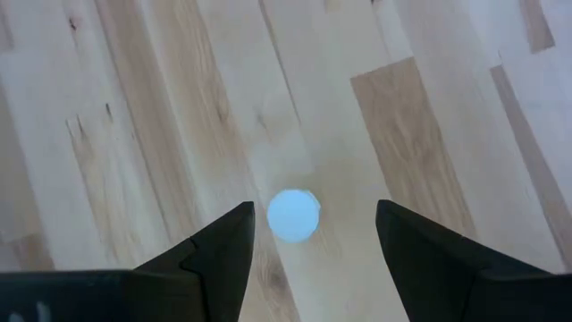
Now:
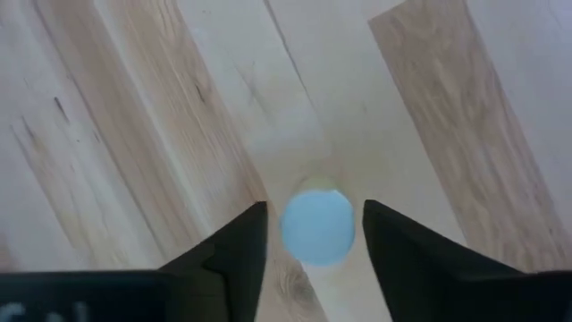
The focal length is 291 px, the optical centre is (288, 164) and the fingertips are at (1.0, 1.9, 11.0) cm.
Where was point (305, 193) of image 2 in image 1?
[285, 193]
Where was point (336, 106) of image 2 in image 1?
[320, 137]
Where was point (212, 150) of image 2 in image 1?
[222, 158]
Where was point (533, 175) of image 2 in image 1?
[462, 207]
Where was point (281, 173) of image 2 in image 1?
[272, 181]
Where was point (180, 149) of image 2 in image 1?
[197, 154]
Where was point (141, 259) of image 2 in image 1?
[150, 242]
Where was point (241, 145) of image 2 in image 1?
[245, 157]
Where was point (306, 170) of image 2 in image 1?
[291, 181]
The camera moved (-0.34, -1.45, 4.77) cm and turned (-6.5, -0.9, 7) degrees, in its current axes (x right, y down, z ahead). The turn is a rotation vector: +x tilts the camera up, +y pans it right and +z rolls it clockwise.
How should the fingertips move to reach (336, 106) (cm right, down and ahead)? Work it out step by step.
Same point in image 1: (320, 137)
Lens distortion: small
Corrected for the turn = (320, 137) rotated by (6.5, 0.9, -7) degrees = (320, 99)
Shift in x = 320 - 336 = -16 px
Pixels from centre = 320 - 288 = 32 px
Depth = (focal length * move right - pixels from centre * move ahead) / shift = (291 * (-0.34) - 32 * 4.77) / (-16) = (-98.94 - 152.64) / (-16) = -251.58 / (-16) = 15.7 cm
Right of the camera = (x - centre x) * depth / focal length = (336 - 288) * 15.7 / 291 = 2.6 cm
Down from the camera = (y - centre y) * depth / focal length = (106 - 164) * 15.7 / 291 = -3.1 cm
Offset = (right, down, depth) - fingertips = (2.6, -3.1, 15.7) - (1.0, 1.9, 11.0) = (1.6, -5.0, 4.7) cm
Would closing now pinch that exact spot? no
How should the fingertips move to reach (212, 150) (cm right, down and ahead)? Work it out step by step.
Same point in image 1: (222, 158)
Lens distortion: small
Corrected for the turn = (222, 158) rotated by (6.5, 0.9, -7) degrees = (224, 133)
Shift in y = 133 - 150 = -17 px
Pixels from centre = 133 - 164 = -31 px
Depth = (focal length * move down - pixels from centre * move ahead) / shift = (291 * (-1.45) - (-31) * 4.77) / (-17) = (-421.95 - (-147.87)) / (-17) = -274.08 / (-17) = 16.1 cm
Right of the camera = (x - centre x) * depth / focal length = (212 - 288) * 16.1 / 291 = -4.2 cm
Down from the camera = (y - centre y) * depth / focal length = (150 - 164) * 16.1 / 291 = -0.8 cm
Offset = (right, down, depth) - fingertips = (-4.2, -0.8, 16.1) - (1.0, 1.9, 11.0) = (-5.2, -2.7, 5.1) cm
Would closing now pinch that exact spot? no
